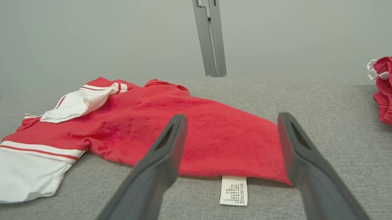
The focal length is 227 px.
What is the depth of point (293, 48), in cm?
71.3
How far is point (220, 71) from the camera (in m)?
0.789
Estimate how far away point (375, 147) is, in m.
0.249
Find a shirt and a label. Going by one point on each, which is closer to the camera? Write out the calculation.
Shirt: pixel (205, 130), depth ~ 26.3 cm
Label: pixel (233, 190), depth ~ 22.0 cm
Compare the depths: 22.0 < 26.3
Closer to the camera: label
